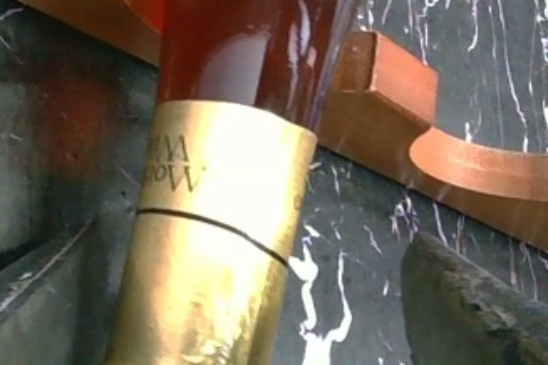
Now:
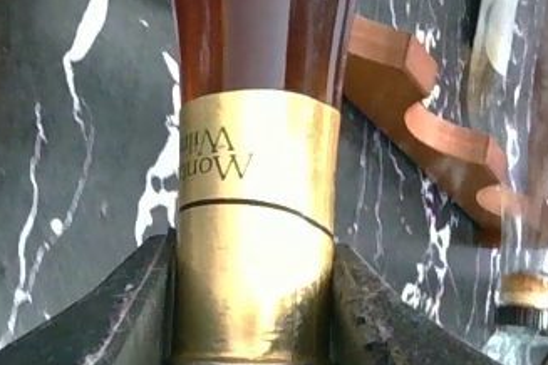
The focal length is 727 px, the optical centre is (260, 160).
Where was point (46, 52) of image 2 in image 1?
hidden
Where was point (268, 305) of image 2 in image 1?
moved
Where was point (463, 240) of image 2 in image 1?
out of view
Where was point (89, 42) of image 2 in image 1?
hidden
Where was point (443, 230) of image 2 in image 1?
out of view
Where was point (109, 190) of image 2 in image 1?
out of view
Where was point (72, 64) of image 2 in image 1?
hidden
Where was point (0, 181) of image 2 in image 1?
out of view
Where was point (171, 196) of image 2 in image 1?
out of view
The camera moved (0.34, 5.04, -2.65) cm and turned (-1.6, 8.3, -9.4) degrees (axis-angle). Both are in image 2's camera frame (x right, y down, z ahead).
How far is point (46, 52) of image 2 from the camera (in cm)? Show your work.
Match in image 1: hidden, so can't triangulate
Depth by eye ≈ 18.5 cm
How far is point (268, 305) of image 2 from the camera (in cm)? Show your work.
Match in image 1: it moved, so can't triangulate
Depth by eye ≈ 12.0 cm
